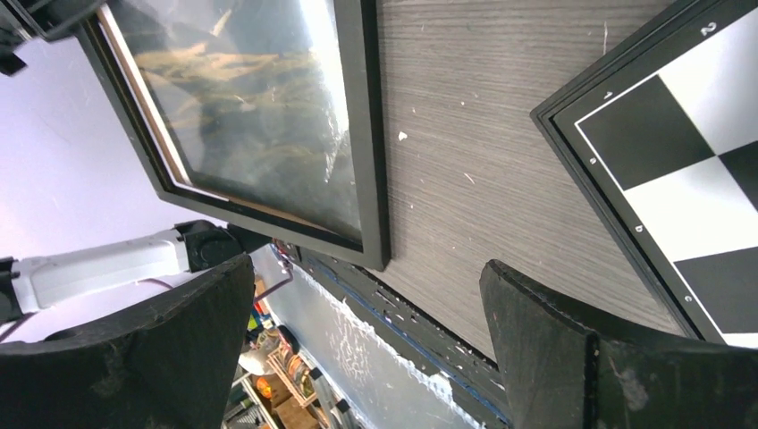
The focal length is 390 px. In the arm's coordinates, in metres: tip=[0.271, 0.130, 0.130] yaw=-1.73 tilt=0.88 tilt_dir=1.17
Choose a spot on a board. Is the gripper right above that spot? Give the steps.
Board: at (648, 125)
Going straight down, the gripper lands at: (539, 159)
Offset right in the picture ~ 0.045 m
Offset up in the picture ~ 0.045 m
Picture right, in the arm's axes = (cos(yaw), sin(yaw)) = (cos(-1.73), sin(-1.73)) = (-0.159, -0.987)
Picture up, in the arm's axes = (-sin(yaw), cos(yaw)) = (0.987, -0.159)
Move = offset right * picture right + offset up * picture up = 0.045 * (-0.159, -0.987) + 0.045 * (0.987, -0.159) = (0.037, -0.052) m
Goal = tip + move = (0.271, 0.130) + (0.037, -0.052) = (0.308, 0.078) m
Length of the move = sqrt(0.037**2 + (-0.052)**2) = 0.064 m
Lined up (within 0.02 m)? 0.064 >= 0.02, so no
